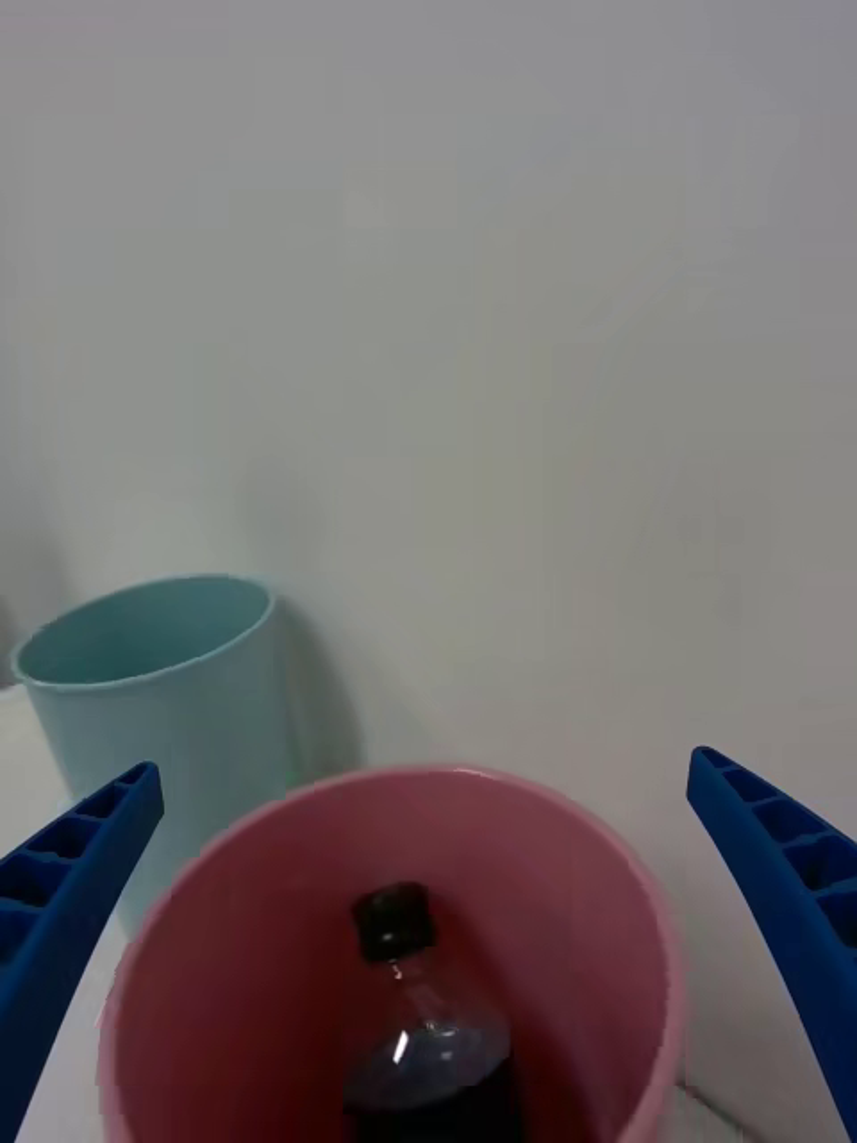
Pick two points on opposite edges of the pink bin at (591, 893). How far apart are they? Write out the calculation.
Actual size ≈ 16.0 cm
Edges: (127, 955), (673, 955)
Apparent size = 673 − 127 = 546 px
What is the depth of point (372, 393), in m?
0.37
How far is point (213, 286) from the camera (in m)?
0.44
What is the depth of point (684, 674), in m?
0.29
